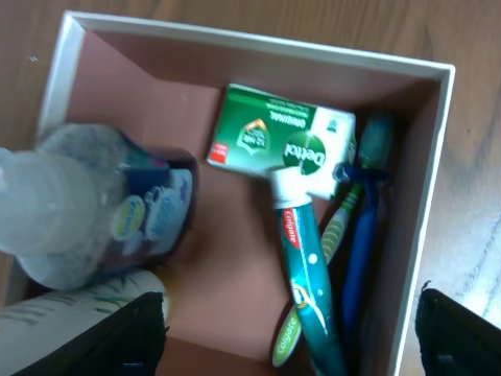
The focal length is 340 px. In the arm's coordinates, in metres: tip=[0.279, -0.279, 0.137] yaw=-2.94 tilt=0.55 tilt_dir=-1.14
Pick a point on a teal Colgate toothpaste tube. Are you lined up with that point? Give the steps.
Teal Colgate toothpaste tube: at (300, 235)
Spot straight below the gripper: (305, 260)
Offset right in the picture: about -0.004 m
Offset up in the picture: about 0.015 m
Picture right, in the arm's axes = (cos(yaw), sin(yaw)) = (cos(-2.94), sin(-2.94)) = (-0.980, -0.200)
Picture up, in the arm's axes = (-sin(yaw), cos(yaw)) = (0.200, -0.980)
Move = offset right * picture right + offset up * picture up = -0.004 * (-0.980, -0.200) + 0.015 * (0.200, -0.980) = (0.007, -0.014) m
Target = tip + move = (0.279, -0.279) + (0.007, -0.014) = (0.286, -0.293) m
Distance to move = sqrt(0.007^2 + (-0.014)^2) = 0.016 m
Lined up (within 0.02 m)? 0.016 < 0.02, so yes
